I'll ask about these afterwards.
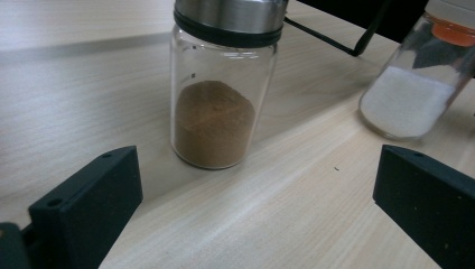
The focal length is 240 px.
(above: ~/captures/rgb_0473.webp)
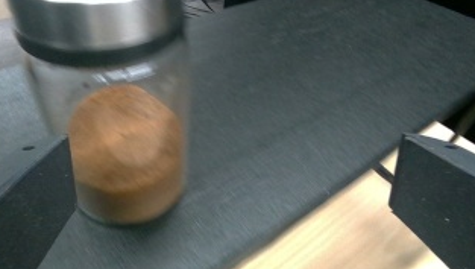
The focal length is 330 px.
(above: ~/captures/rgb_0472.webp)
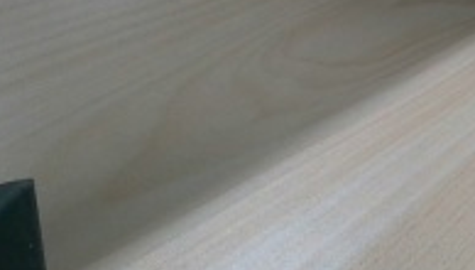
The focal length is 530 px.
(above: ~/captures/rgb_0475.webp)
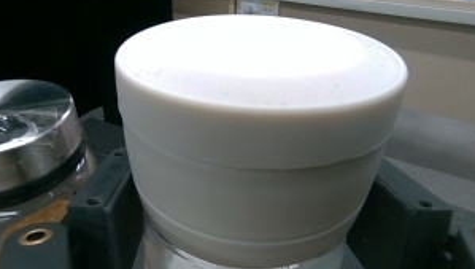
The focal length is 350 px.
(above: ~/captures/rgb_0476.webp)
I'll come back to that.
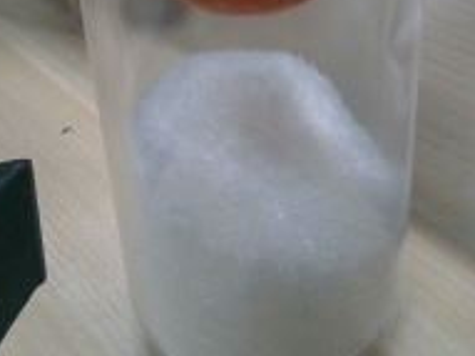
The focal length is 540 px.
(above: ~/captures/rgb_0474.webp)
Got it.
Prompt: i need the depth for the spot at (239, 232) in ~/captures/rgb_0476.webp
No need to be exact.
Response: Somewhere near 7 cm.

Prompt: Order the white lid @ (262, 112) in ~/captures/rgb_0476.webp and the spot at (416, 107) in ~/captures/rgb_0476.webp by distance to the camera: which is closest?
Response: the white lid @ (262, 112) in ~/captures/rgb_0476.webp

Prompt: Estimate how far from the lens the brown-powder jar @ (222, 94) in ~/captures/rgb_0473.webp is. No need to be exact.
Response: It's 14 cm away.

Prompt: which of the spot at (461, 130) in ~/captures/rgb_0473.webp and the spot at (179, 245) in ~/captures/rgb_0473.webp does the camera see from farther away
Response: That would be the spot at (461, 130) in ~/captures/rgb_0473.webp.

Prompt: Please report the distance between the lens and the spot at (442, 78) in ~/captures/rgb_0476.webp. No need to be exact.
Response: 134 cm from the camera.

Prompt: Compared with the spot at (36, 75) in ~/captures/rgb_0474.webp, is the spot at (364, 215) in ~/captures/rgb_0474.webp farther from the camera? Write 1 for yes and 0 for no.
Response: 0

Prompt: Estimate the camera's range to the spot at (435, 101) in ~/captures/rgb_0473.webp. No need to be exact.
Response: Around 21 cm.

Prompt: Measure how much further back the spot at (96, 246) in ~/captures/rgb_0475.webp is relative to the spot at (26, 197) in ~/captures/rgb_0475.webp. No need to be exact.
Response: The spot at (96, 246) in ~/captures/rgb_0475.webp is farther by 5 cm.

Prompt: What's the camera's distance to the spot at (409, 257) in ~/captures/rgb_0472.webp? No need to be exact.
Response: 41 cm or so.

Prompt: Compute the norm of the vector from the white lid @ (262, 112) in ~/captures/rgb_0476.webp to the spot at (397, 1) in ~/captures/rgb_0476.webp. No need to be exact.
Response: Approximately 146 cm.

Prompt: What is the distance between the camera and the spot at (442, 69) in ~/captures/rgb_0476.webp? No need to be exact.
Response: Somewhere near 133 cm.

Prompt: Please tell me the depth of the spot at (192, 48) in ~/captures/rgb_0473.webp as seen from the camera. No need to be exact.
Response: Estimated at 13 cm.

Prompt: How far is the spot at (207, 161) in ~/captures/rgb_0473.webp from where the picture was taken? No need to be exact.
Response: Its depth is about 17 cm.

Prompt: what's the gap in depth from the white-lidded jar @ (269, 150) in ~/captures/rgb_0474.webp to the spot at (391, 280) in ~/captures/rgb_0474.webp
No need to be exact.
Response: Roughly 4 cm.

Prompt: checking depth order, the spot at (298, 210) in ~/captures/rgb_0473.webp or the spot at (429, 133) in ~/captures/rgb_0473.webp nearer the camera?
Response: The spot at (298, 210) in ~/captures/rgb_0473.webp is the nearer one.

